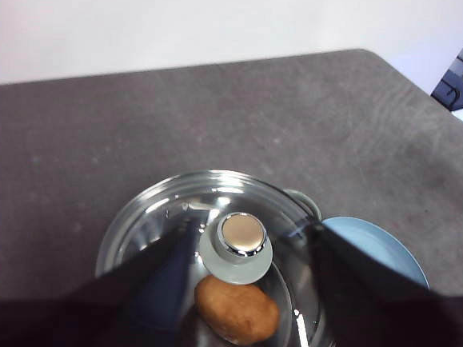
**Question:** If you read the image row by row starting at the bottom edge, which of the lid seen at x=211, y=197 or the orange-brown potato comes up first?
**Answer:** the orange-brown potato

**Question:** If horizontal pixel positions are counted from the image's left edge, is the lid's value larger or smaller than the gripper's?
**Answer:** smaller

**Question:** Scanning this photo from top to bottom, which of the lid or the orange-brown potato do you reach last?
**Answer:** the orange-brown potato

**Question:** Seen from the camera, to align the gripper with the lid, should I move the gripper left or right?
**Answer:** left

